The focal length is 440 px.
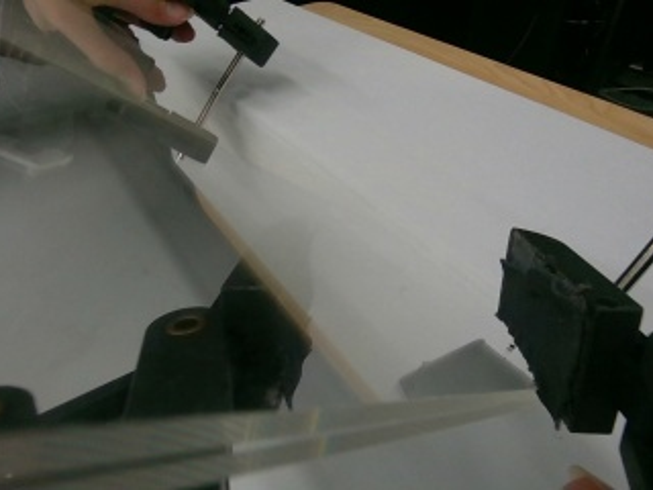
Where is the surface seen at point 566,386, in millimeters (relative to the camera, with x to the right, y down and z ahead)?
(44, 26, 77)

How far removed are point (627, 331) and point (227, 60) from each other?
0.44m

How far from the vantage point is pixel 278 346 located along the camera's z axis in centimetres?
7.9

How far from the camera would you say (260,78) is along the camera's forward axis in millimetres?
396

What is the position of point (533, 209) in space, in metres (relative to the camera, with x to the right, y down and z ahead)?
(0.118, -0.020, 0.243)

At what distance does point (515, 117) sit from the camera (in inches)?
12.63

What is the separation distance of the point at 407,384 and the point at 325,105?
0.25 m

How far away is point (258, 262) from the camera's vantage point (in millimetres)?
228

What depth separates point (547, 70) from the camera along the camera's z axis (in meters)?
1.52

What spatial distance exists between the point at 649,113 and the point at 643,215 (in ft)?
5.67

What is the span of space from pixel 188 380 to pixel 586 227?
233 millimetres

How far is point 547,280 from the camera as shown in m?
0.09

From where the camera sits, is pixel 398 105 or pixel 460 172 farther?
pixel 398 105

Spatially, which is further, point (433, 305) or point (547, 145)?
point (547, 145)

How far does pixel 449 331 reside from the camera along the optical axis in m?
0.19

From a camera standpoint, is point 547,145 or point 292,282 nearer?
point 292,282

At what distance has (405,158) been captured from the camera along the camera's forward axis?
0.951ft

